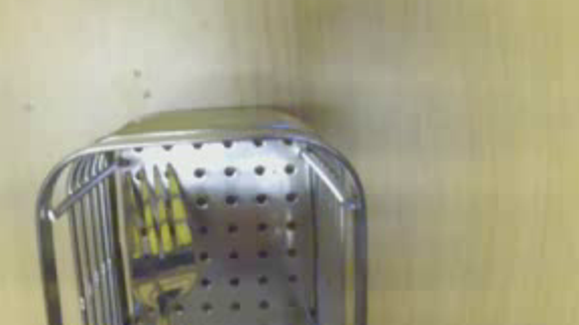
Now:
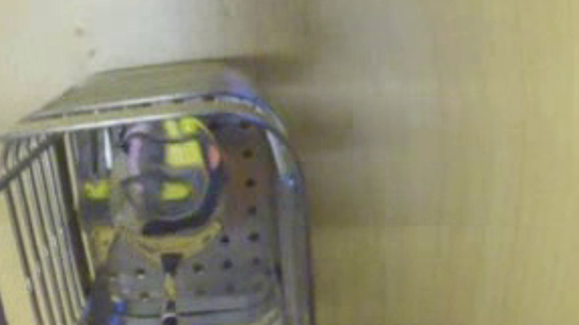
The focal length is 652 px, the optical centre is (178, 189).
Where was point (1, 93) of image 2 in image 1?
[54, 128]
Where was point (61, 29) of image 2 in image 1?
[117, 69]
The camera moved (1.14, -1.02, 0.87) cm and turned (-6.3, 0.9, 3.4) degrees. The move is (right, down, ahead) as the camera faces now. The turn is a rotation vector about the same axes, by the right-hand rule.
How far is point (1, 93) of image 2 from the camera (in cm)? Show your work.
Same point in image 1: (54, 128)
Lens distortion: too large to triangulate
Depth by eye ≈ 23.5 cm
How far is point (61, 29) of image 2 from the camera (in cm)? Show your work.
Same point in image 1: (117, 69)
Lens distortion: too large to triangulate
Depth by eye ≈ 22.5 cm
